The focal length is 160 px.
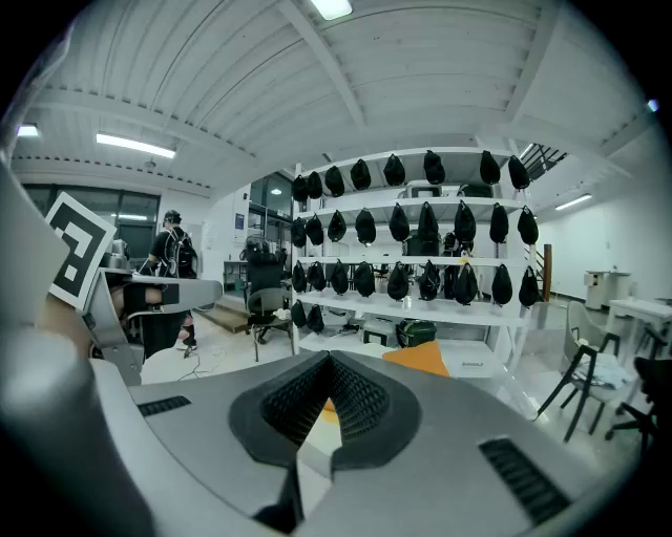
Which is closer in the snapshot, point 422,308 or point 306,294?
point 422,308

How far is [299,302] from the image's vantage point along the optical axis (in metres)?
1.439

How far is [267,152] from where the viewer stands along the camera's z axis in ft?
7.010

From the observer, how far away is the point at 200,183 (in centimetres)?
270.5

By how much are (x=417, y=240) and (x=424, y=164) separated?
59.0 cm

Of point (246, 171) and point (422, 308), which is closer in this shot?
point (422, 308)

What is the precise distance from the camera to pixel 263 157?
2.223m

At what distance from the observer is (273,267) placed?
230.9 centimetres

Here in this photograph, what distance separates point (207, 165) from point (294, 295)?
2.999 m

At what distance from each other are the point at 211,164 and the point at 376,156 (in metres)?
2.941

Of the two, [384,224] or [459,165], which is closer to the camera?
[459,165]

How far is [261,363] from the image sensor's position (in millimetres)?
1358

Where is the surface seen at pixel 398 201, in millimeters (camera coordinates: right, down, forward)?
(486, -518, 1044)

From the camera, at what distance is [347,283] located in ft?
4.067

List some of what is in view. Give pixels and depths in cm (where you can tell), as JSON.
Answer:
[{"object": "orange pillow", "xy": [425, 360], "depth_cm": 78.2}, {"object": "clear bin", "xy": [478, 362]}]

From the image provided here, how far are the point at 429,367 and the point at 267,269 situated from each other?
7.247 ft

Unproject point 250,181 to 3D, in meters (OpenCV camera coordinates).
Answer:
(-1.653, -1.863, 2.771)

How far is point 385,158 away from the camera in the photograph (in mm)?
1083
